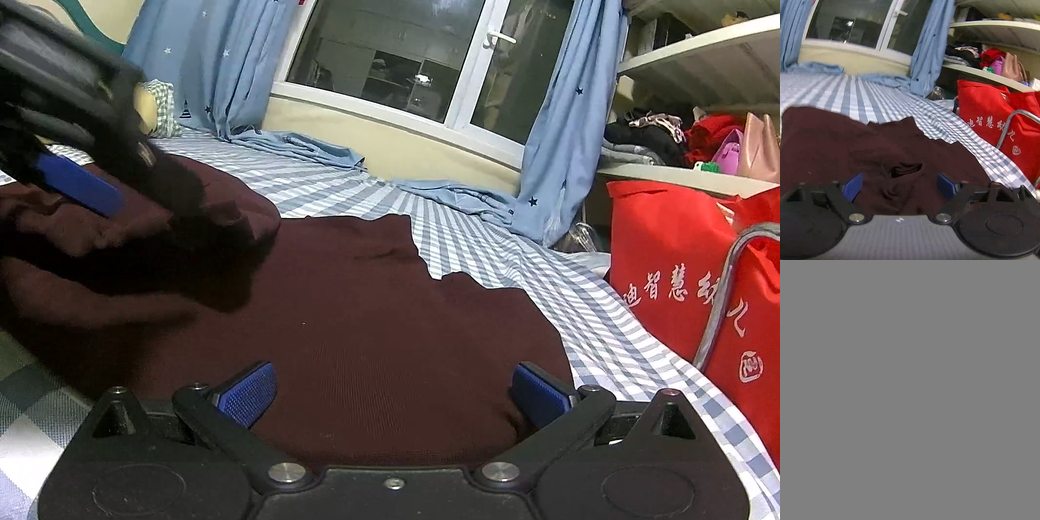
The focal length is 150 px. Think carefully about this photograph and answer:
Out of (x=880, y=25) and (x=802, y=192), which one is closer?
(x=802, y=192)

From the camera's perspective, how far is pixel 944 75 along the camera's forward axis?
144.8cm

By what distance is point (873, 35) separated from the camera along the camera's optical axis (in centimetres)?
127.3

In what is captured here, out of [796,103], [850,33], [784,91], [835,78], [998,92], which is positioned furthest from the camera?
[850,33]

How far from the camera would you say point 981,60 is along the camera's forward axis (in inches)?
41.20

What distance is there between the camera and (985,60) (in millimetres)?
1014

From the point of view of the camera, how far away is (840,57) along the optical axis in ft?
3.826

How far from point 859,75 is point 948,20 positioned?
104.4cm

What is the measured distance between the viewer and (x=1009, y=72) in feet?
2.718

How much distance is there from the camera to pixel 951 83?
4.952ft

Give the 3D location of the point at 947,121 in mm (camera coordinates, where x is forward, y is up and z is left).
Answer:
(743, 45, -192)

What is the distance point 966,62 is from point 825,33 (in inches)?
53.24

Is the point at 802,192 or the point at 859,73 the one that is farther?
the point at 859,73

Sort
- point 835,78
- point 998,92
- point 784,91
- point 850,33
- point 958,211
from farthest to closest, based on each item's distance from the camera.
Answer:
point 850,33
point 835,78
point 998,92
point 784,91
point 958,211

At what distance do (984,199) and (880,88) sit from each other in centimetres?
100.0

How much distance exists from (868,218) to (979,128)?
28.55 inches

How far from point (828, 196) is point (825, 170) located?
147 mm

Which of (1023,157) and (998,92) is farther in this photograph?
(998,92)

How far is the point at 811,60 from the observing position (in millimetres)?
1038

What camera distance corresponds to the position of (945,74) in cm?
143.9

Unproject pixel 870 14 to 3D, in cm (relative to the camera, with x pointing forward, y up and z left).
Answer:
(114.9, 121.0, 37.9)

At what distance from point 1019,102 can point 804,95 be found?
93.0cm

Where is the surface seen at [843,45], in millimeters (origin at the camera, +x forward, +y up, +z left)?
(1129, 809, 599)
